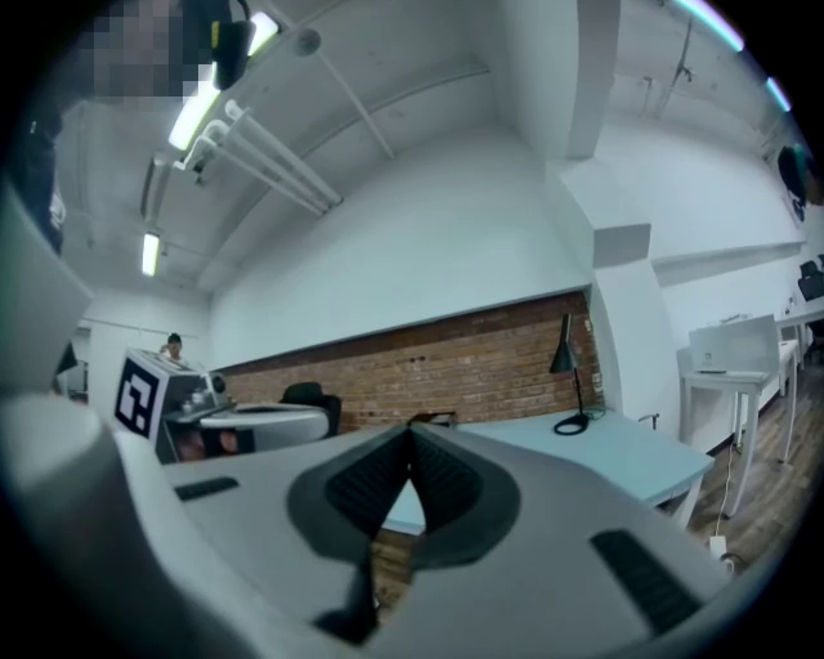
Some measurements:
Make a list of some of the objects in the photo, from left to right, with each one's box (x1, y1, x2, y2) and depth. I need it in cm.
1. black office chair: [281, 382, 342, 438]; 119.9 cm
2. black desk lamp: [550, 314, 590, 435]; 69.1 cm

